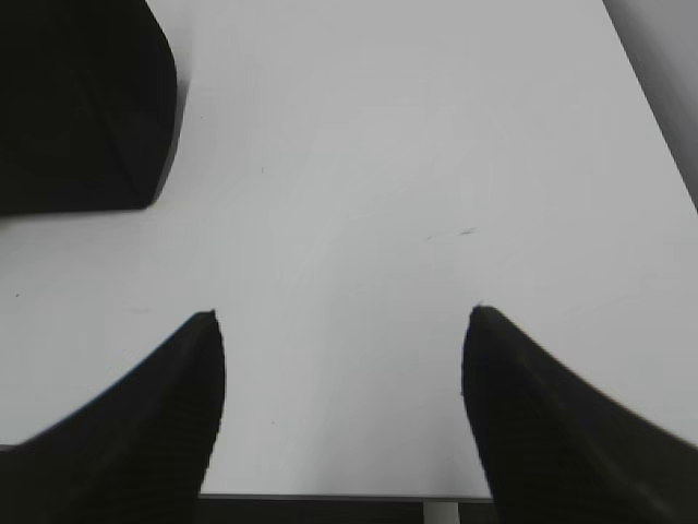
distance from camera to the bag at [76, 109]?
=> Roughly 12.0 inches
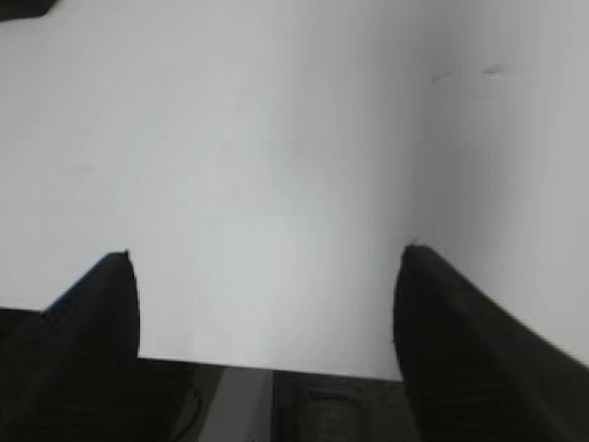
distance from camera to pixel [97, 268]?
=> Roughly 4.3 inches
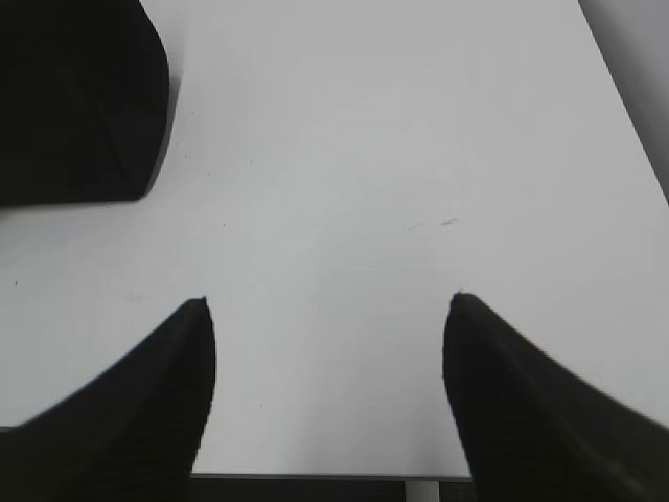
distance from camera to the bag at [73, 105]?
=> Roughly 12.1 inches
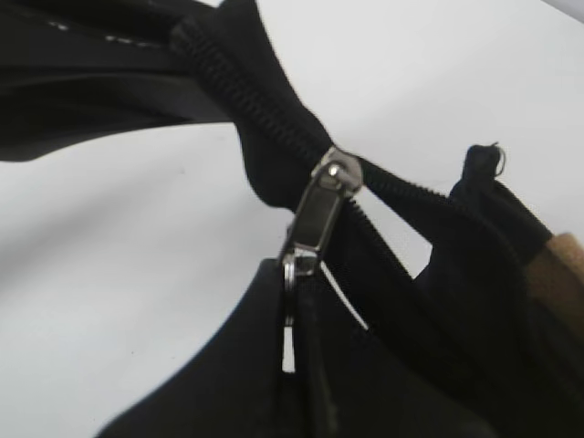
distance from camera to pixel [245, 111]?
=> Roughly 3.5 inches
